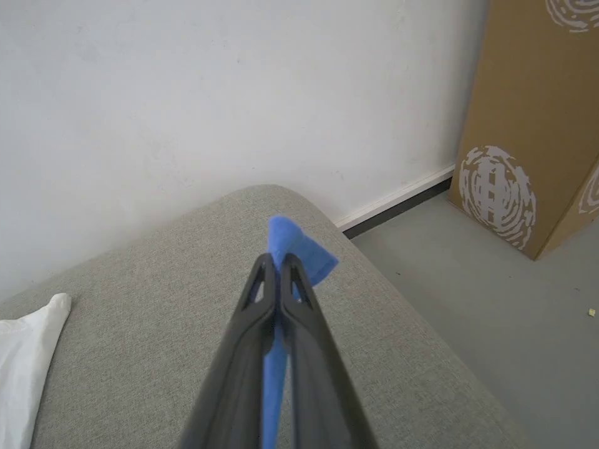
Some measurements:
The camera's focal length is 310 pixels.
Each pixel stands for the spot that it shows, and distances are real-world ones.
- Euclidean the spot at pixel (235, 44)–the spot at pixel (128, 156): 233 mm
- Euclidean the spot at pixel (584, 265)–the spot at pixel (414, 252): 337 mm
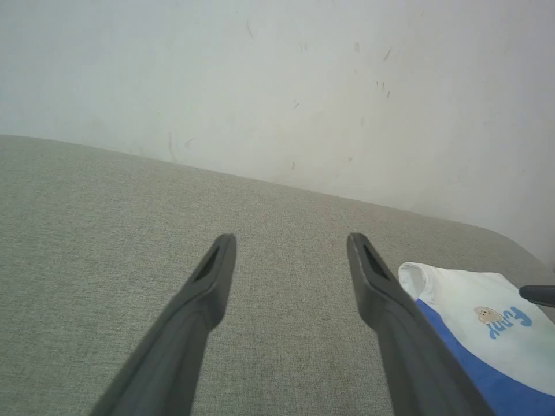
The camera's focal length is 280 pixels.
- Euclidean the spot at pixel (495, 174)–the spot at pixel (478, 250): 358 mm
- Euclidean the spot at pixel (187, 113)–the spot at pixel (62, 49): 244 mm
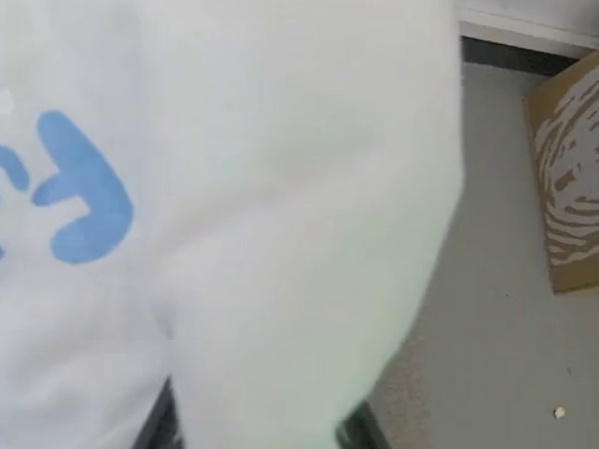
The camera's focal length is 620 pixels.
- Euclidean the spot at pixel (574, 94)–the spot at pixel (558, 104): 24 mm
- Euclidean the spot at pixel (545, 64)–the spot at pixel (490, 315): 334 mm
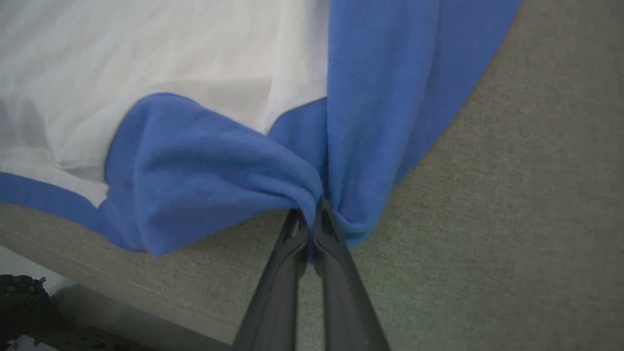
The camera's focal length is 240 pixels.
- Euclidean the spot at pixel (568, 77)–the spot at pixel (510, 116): 48 mm
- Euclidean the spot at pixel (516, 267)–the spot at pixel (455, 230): 34 mm
